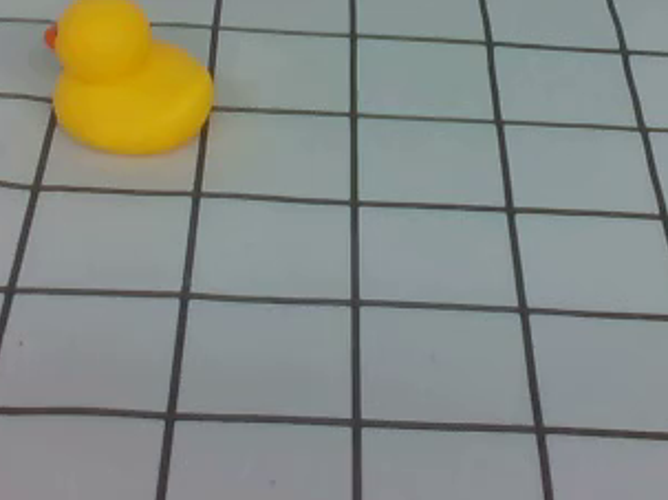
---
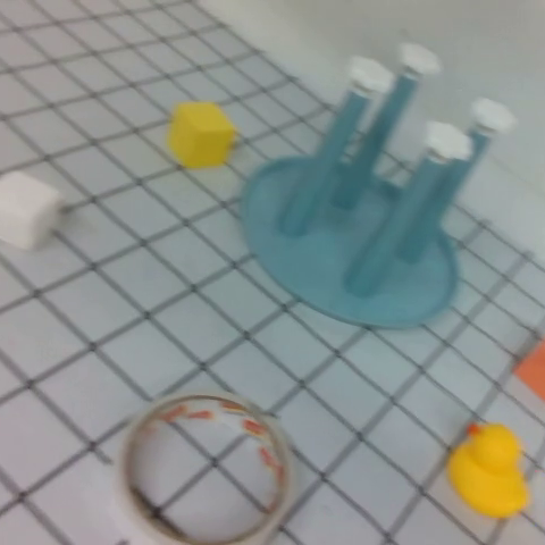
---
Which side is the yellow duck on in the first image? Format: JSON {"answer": "left"}
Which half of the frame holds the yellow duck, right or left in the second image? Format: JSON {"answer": "right"}
